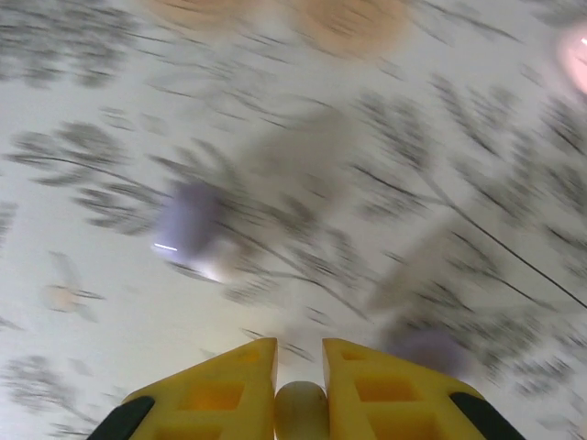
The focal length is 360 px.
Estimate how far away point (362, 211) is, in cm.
9.9
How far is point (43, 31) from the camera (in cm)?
9.7
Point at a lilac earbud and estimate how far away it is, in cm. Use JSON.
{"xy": [190, 240], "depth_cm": 8.9}
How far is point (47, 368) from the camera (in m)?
0.107
